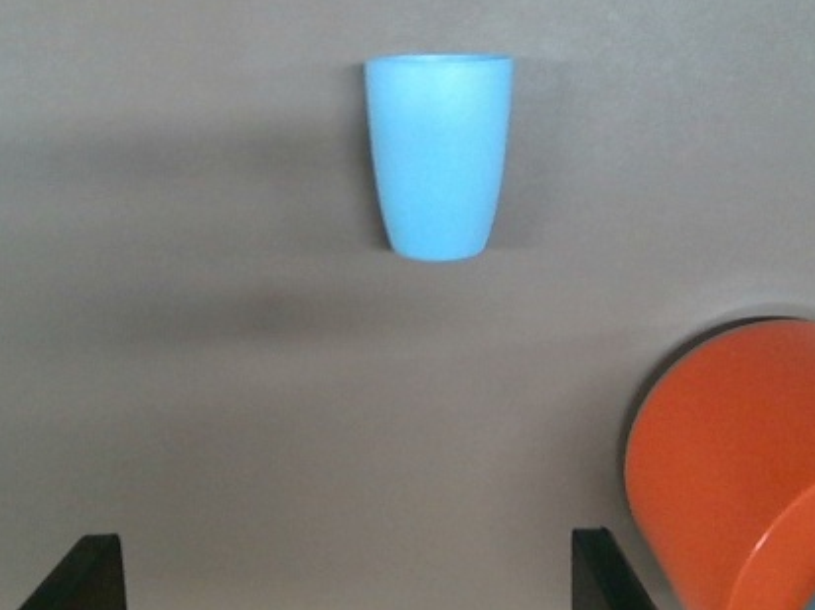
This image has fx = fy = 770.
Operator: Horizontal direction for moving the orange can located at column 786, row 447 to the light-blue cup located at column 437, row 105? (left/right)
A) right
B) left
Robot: B)
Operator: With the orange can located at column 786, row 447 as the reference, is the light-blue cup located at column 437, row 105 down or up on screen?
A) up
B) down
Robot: A)
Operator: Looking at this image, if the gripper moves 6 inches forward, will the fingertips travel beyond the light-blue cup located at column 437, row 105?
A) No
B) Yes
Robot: A)
